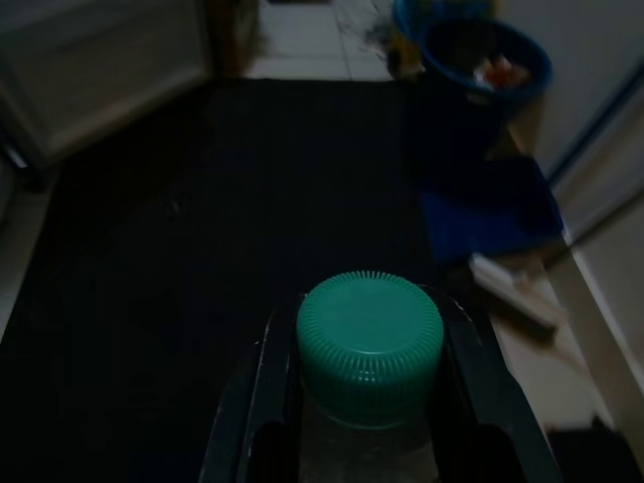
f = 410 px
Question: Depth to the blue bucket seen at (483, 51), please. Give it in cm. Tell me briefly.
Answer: 95.2 cm.

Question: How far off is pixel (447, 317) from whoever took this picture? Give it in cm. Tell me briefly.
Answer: Around 8.1 cm.

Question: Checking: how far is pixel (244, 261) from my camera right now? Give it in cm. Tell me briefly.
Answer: Around 87.2 cm.

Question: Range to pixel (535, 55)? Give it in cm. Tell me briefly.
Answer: Approximately 89.2 cm.

